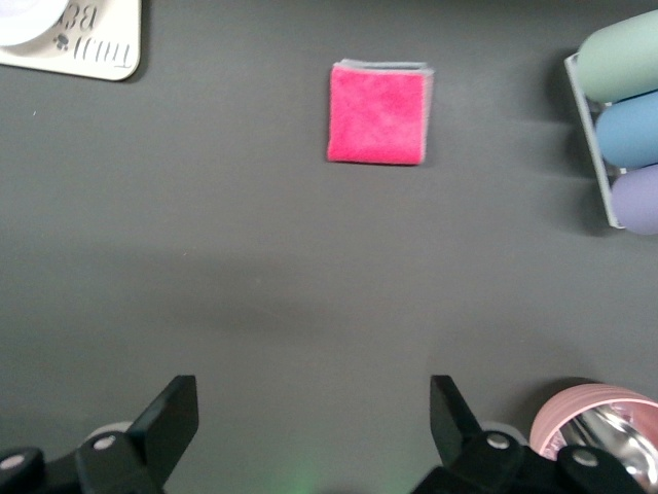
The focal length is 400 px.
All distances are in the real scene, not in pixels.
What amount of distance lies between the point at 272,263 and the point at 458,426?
0.464 m

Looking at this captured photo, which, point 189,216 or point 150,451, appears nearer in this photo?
point 150,451

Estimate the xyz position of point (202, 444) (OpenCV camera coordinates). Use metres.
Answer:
(-0.210, 0.316, 0.637)

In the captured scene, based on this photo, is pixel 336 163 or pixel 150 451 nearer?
pixel 150 451

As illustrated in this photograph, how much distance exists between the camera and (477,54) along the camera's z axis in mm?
481

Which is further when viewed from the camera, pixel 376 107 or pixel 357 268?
pixel 357 268

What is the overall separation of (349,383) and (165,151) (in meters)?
0.421

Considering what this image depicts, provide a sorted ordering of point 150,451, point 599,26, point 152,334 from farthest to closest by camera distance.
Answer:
point 152,334
point 599,26
point 150,451

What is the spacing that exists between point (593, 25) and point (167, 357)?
28.44 inches

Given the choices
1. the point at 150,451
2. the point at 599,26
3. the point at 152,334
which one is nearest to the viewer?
the point at 150,451

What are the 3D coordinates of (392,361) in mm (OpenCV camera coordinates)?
(88, 165, 580)

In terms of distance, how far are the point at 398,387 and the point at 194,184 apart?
412 mm

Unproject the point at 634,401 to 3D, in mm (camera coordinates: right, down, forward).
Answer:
(363, 184, 472)

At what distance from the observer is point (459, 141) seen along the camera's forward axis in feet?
1.659

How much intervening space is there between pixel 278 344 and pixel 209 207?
22.1cm

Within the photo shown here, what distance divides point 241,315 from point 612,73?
53.2 cm

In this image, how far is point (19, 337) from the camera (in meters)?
0.617

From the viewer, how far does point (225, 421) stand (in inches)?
24.59

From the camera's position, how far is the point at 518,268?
1.760ft

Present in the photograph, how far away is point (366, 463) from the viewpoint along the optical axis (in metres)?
0.622

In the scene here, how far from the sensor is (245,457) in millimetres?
637

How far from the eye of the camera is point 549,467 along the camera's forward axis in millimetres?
101

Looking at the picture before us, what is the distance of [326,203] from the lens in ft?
1.758
